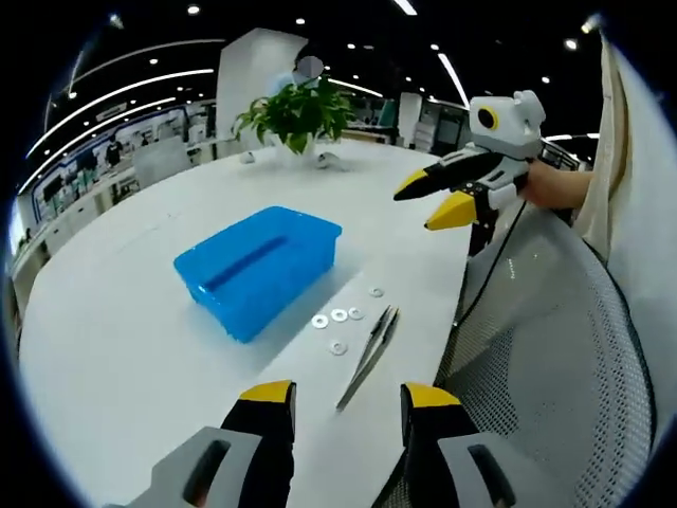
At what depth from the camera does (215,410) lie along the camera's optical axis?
0.132m

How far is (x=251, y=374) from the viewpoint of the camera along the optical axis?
0.164 meters

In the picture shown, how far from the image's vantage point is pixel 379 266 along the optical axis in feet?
0.970

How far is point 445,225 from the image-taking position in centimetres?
18.4

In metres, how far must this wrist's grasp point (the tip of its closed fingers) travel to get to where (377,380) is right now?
0.068

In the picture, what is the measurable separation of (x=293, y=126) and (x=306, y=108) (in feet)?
0.225

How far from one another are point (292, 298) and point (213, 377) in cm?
11.5

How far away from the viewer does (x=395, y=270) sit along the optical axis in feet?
0.960

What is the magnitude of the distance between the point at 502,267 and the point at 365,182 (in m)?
0.449

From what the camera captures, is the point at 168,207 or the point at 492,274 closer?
the point at 492,274

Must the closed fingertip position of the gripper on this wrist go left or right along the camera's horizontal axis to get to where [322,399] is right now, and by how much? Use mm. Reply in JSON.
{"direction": "left", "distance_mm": 26}

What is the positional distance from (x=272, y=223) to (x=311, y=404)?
239 mm

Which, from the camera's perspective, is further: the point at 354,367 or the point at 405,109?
the point at 405,109

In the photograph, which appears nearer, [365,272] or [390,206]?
[365,272]

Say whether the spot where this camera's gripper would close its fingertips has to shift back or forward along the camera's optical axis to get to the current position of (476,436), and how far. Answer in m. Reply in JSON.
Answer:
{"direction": "back", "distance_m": 0.062}

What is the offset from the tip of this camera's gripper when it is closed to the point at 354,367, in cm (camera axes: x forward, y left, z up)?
(6.6, 0.0, -2.0)

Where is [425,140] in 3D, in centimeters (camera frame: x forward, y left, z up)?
(472.0, -190.2, 347.0)

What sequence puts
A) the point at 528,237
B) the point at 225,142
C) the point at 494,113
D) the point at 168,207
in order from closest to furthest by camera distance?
the point at 494,113, the point at 528,237, the point at 168,207, the point at 225,142

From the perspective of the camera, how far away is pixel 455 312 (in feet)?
0.791

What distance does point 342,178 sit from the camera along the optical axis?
61.0cm

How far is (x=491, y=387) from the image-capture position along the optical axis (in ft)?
0.565

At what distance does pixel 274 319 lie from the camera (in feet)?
0.699

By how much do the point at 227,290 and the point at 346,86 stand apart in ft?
17.494

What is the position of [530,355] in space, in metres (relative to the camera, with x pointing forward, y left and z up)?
(0.158, -0.177, -0.078)

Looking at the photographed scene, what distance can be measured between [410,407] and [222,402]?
0.150 meters

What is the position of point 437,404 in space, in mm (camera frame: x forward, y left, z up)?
(79, -37, -55)

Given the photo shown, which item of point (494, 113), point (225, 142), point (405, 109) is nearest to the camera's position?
point (494, 113)
